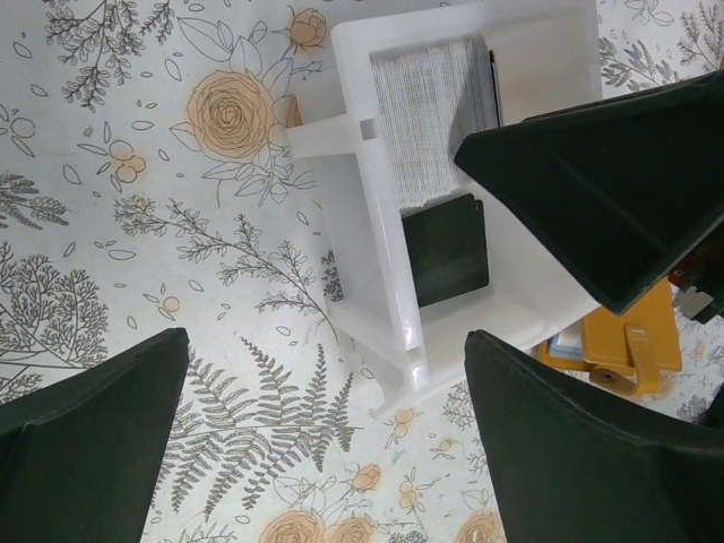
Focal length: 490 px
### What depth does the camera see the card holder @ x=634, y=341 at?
About 326 millimetres.

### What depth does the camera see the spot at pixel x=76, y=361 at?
About 209 millimetres.

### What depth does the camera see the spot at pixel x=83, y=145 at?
About 196 millimetres.

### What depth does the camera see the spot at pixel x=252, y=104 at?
About 224 millimetres.

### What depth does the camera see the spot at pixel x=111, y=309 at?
About 212 millimetres.

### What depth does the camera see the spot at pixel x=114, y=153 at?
About 202 millimetres.

